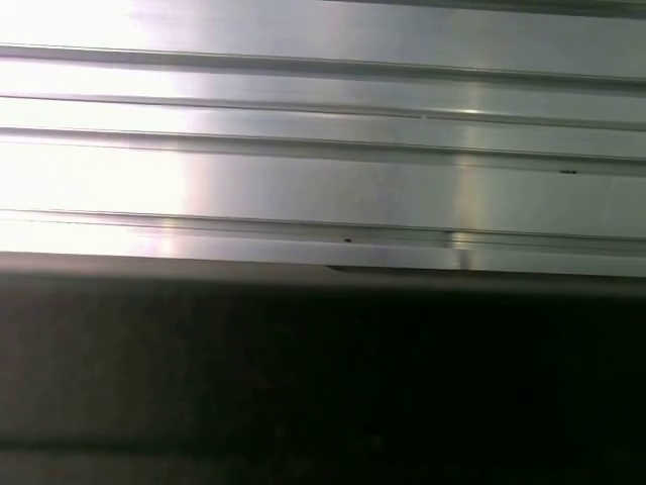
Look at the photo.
(1) Give me the range from the camera to the spot at (x=359, y=36).
(A) 0.277 metres
(B) 0.194 metres
Solution: (B)
(2) The spot at (x=90, y=158) is how far from the camera?
(A) 0.128 metres
(B) 0.196 metres
Solution: (B)
(3) Compute the depth of the spot at (x=445, y=82) in camera coordinates.
(A) 0.035 metres
(B) 0.062 metres
(C) 0.110 metres
(D) 0.194 metres
Solution: (D)
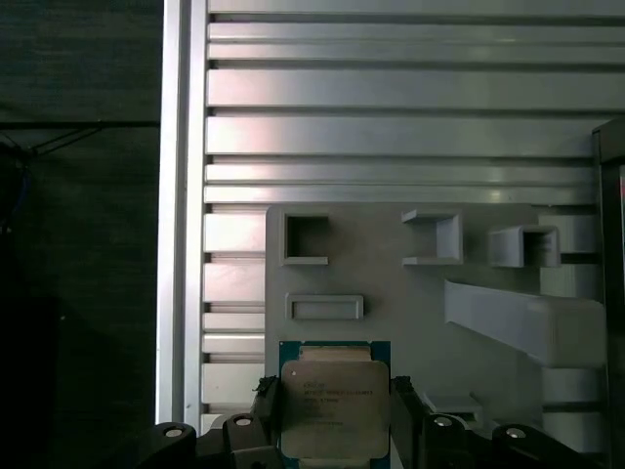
(4) Give me the range from the camera to the spot at (x=339, y=266).
(A) 0.216 metres
(B) 0.305 metres
Solution: (B)
(5) The spot at (x=370, y=43) is how far from the camera?
(A) 0.661 metres
(B) 0.075 metres
(C) 0.155 metres
(D) 0.320 metres
Solution: (D)
(6) Compute the depth of the spot at (x=118, y=187) in camera coordinates.
(A) 4.009 metres
(B) 1.164 metres
(C) 2.160 metres
(D) 7.441 metres
Solution: (B)
